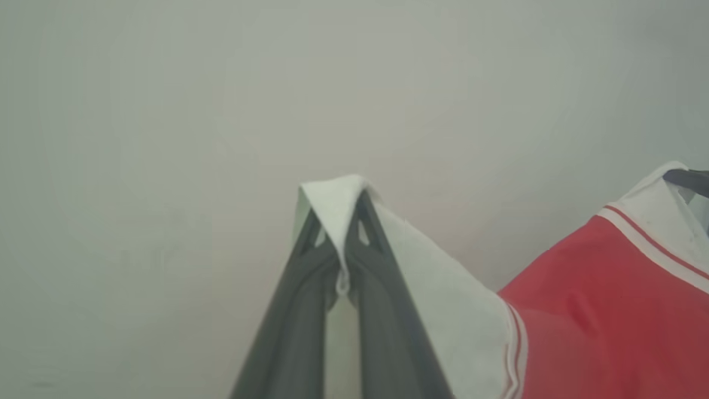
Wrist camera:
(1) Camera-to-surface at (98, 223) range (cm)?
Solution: Approximately 29.8 centimeters.
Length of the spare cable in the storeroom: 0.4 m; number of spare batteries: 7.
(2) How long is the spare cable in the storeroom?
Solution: 0.4 m
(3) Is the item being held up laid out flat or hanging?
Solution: Hanging, with a sag
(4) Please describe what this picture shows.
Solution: A dark gripper pinches the white end of a red and white striped cloth in front of a pale, plain surface, while another dark tip holds it up at the right.
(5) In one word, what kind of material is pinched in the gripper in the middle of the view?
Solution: Fabric
